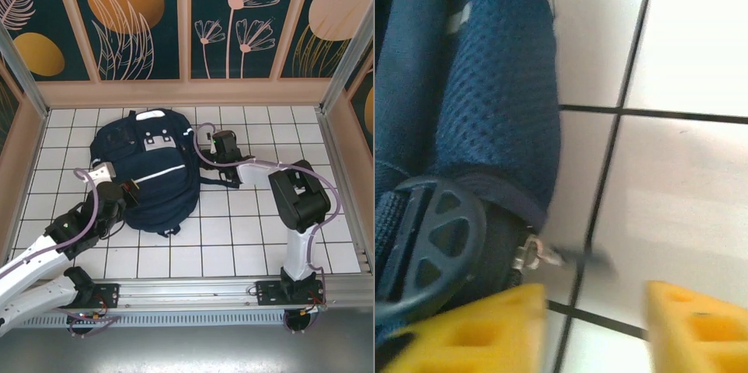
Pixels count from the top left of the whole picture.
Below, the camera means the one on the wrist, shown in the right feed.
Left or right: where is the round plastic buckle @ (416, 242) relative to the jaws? left
